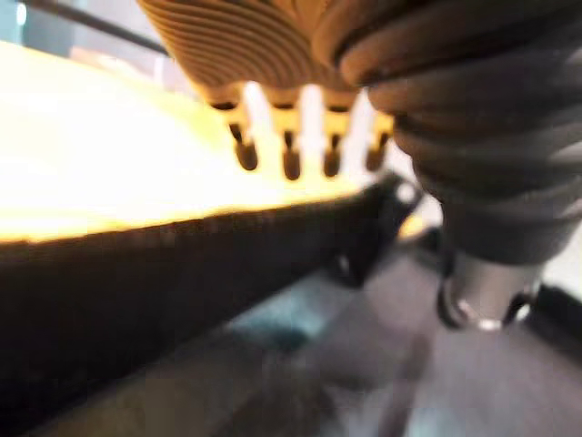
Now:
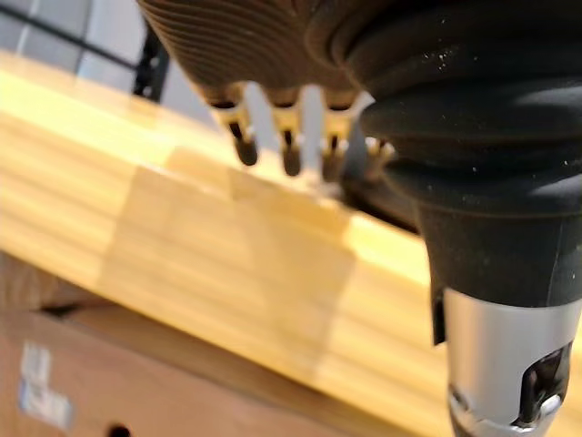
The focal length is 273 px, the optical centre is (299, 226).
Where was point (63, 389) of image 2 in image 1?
out of view
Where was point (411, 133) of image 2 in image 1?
on the gripper
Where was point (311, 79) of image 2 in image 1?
on the gripper
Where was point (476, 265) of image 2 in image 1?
on the gripper
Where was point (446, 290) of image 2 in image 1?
on the gripper
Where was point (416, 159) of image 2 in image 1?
on the gripper
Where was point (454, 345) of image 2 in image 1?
on the gripper
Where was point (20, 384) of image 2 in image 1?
out of view
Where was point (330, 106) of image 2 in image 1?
on the gripper
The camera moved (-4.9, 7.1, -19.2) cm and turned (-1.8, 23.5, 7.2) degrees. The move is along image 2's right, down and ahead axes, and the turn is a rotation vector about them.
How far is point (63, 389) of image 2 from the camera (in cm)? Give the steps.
Same point in image 1: out of view, so can't triangulate
Depth: about 30.8 cm
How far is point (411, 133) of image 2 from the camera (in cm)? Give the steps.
Same point in image 1: it moves with the camera, so can't triangulate
Depth: about 5.6 cm
